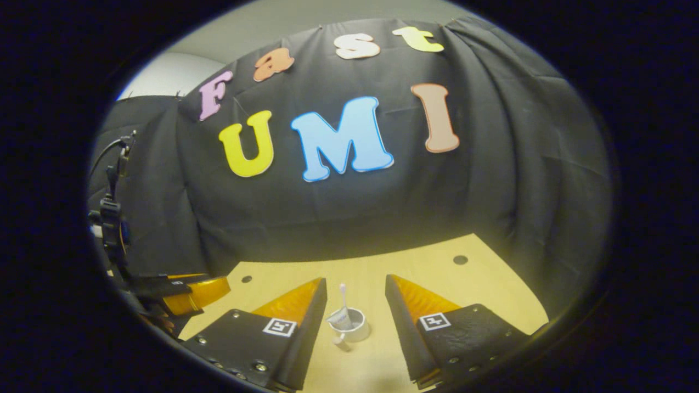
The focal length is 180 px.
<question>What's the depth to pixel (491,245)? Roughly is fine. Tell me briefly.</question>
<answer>Looks like 66 cm.</answer>
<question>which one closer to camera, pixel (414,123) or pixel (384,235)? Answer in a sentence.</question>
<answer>Pixel (414,123) is the nearer one.</answer>
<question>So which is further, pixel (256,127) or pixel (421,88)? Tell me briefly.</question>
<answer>Pixel (256,127), I'd say.</answer>
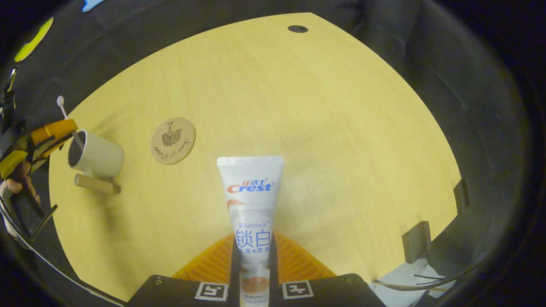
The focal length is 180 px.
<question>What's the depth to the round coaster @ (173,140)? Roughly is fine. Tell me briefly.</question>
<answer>Looks like 29 cm.</answer>
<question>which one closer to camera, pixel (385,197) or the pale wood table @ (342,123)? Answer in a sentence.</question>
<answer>Pixel (385,197) is the nearer one.</answer>
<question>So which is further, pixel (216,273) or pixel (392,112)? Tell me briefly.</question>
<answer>Pixel (392,112), I'd say.</answer>
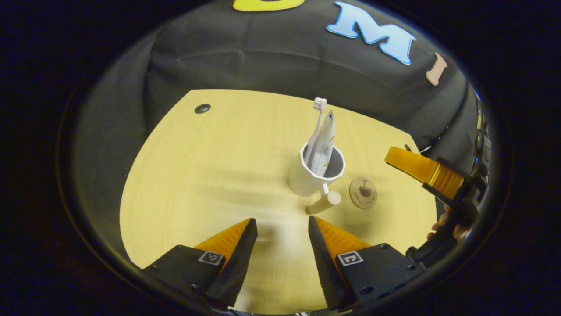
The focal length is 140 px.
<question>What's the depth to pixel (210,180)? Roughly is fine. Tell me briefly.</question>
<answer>Looks like 29 cm.</answer>
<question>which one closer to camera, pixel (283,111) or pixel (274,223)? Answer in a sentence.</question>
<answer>Pixel (274,223) is the nearer one.</answer>
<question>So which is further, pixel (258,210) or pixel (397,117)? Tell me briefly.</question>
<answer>Pixel (397,117), I'd say.</answer>
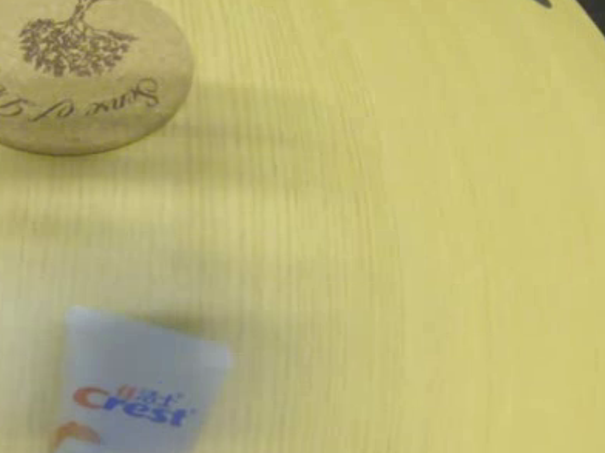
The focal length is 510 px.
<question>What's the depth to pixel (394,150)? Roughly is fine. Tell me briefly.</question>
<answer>Looks like 21 cm.</answer>
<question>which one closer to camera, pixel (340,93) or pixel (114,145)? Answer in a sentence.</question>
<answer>Pixel (114,145) is the nearer one.</answer>
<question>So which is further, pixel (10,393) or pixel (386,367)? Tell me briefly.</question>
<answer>Pixel (386,367), I'd say.</answer>
